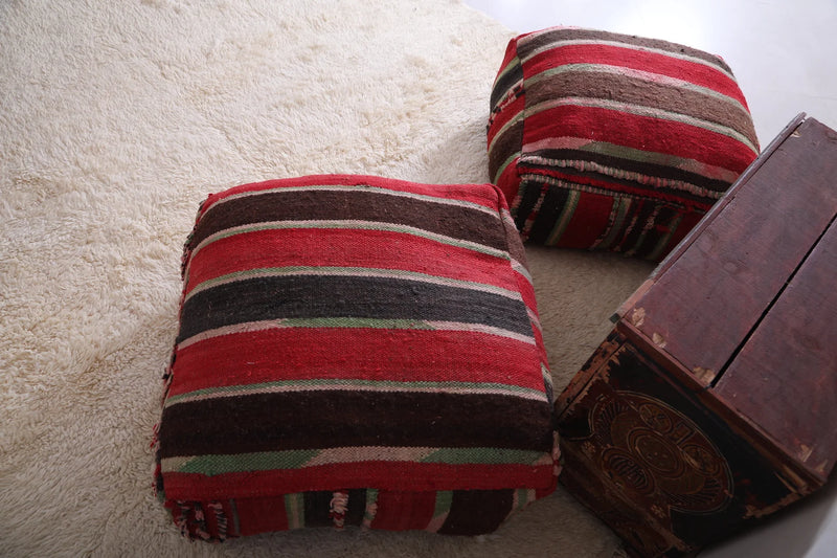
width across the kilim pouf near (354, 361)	54.0 centimetres
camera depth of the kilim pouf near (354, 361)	93.3 centimetres
